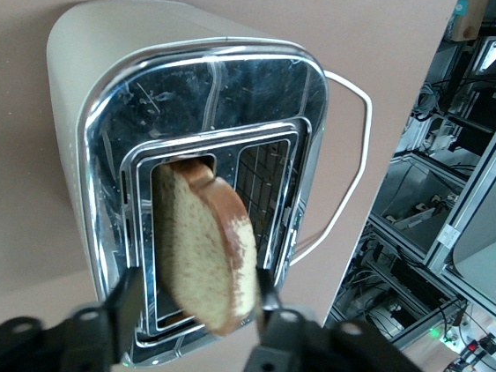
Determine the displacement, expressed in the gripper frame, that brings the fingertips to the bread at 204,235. right 0.1 cm, then up 1.7 cm, then forward 2.2 cm
